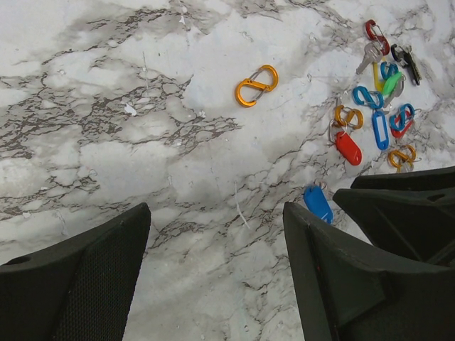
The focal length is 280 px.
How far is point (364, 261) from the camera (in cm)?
7.1
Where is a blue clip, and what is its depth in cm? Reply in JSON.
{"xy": [367, 94], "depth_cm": 32.5}
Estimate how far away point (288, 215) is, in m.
0.138
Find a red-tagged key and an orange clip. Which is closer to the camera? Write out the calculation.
Red-tagged key: pixel (345, 143), depth ≈ 30.2 cm
Orange clip: pixel (249, 82), depth ≈ 24.1 cm
Compare the depths: 24.1 < 30.2
Closer: orange clip
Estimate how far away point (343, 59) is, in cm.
31.4
